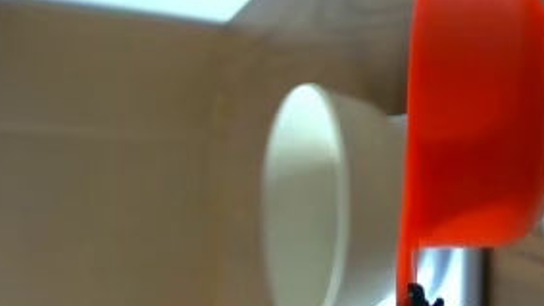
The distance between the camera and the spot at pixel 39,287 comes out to forty-five inches.
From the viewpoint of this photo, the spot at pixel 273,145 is nineteen inches away.
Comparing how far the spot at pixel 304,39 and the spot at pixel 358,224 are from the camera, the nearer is the spot at pixel 358,224.
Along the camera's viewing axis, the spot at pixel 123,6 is forty-six inches out.
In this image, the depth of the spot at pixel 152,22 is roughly forty-six inches.
